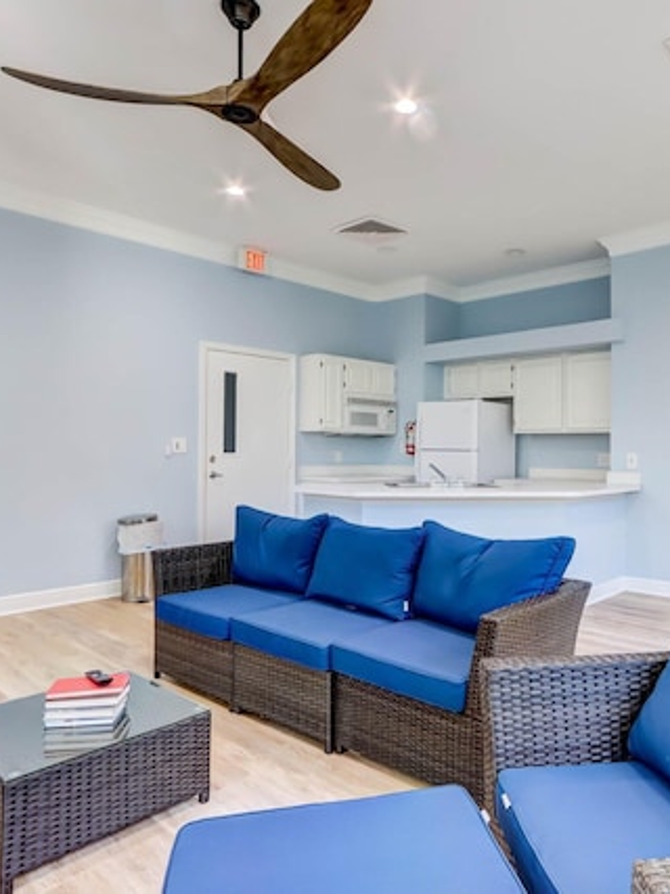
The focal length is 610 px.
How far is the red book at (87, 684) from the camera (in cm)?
184.6
